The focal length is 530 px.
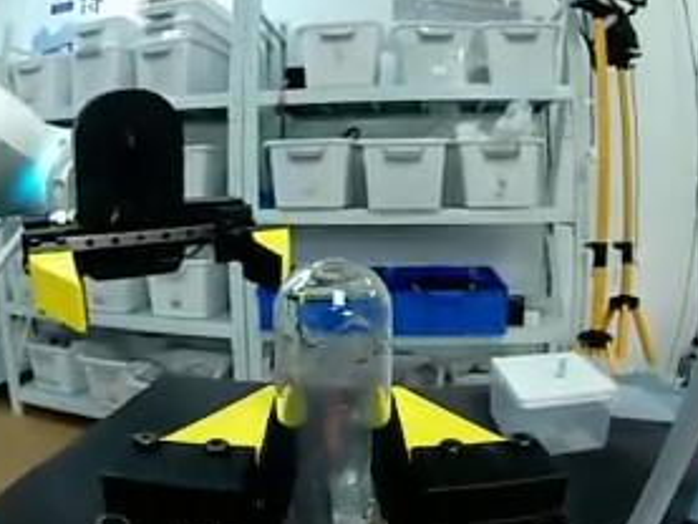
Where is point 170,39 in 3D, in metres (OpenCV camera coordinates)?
(-0.674, -0.824, 1.784)

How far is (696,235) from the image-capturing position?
212.8cm

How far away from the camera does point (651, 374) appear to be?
0.577 meters

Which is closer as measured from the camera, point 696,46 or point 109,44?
point 109,44

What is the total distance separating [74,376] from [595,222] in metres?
2.167

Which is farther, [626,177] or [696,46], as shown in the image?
[696,46]

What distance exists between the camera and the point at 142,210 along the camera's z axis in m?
0.289

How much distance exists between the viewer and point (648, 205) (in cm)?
215.8

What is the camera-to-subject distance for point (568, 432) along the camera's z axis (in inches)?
18.32

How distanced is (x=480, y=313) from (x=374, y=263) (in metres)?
0.713

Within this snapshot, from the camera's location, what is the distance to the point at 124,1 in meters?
2.347

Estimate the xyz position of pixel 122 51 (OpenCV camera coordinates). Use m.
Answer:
(-0.904, -0.817, 1.852)

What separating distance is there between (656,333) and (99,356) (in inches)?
98.17

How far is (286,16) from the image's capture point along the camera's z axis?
2.267m

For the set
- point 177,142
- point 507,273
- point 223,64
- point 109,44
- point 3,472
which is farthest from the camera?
point 507,273

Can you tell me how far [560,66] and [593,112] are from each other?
19.7cm

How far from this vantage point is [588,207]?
5.476ft

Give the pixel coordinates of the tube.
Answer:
[333, 343]
